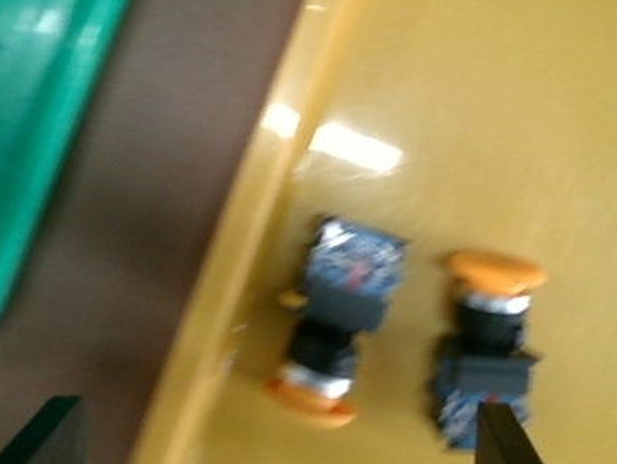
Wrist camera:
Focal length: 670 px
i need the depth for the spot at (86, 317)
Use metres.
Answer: 0.276 metres
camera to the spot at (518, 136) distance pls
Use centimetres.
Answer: 28.9 centimetres
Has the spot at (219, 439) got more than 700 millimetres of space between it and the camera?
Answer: no
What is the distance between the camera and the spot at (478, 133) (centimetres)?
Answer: 28.6 centimetres
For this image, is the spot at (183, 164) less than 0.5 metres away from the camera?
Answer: yes
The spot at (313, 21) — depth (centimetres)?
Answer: 24.3 centimetres
